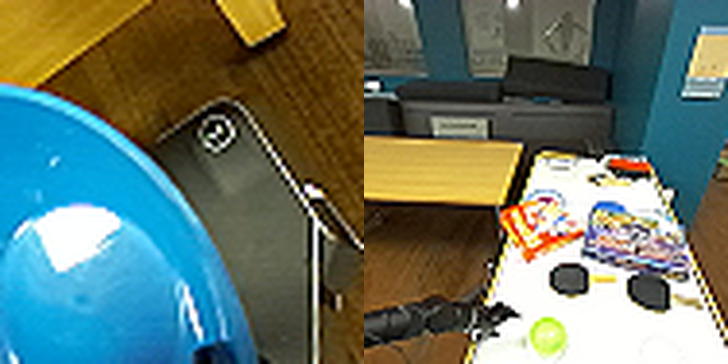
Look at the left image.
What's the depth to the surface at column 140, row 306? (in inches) 6.8in.
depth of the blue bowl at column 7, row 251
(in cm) 19.9cm.
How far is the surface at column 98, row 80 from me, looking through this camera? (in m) 1.085m.
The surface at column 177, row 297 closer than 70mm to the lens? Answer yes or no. No.
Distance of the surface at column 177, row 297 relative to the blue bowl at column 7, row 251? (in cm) 9.0cm.
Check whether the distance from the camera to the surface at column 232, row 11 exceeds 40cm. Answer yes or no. Yes.
